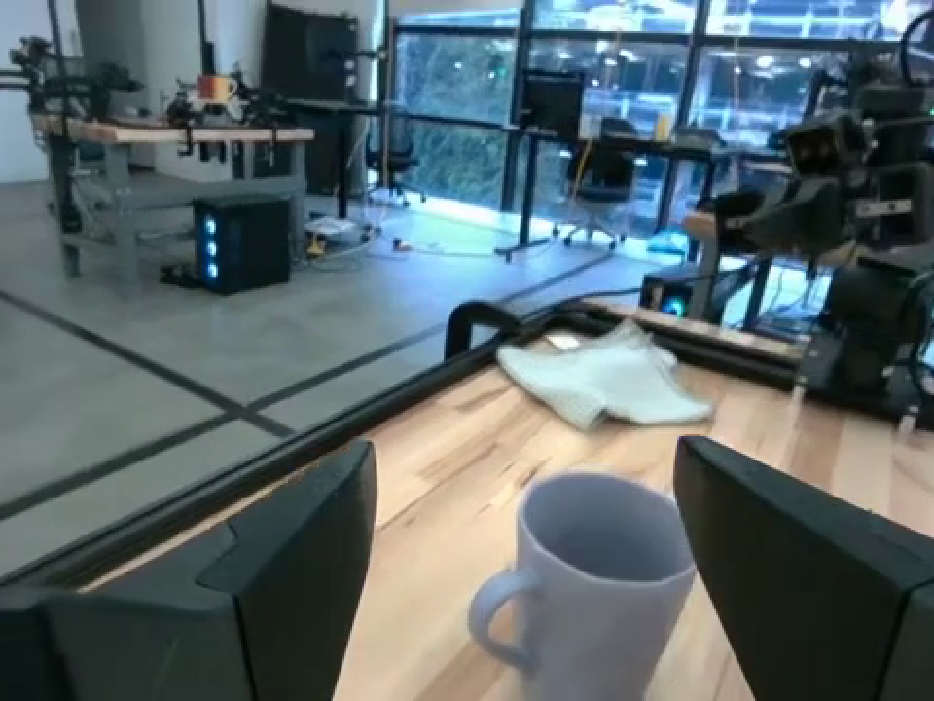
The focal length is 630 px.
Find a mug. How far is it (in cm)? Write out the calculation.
Position in the image: (596, 583)
Endpoints: (517, 561), (670, 629)
Apparent span = sqrt((670 - 517)**2 + (629 - 561)**2) = 167 px
True span ~ 7.5 cm
Depth = focal length * true span / apparent span = 630 * 7.5 / 167 = 28.3 cm
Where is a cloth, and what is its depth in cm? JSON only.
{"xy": [608, 378], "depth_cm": 67.1}
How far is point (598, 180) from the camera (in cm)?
429.4
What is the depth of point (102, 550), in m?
0.382
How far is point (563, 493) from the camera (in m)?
0.340
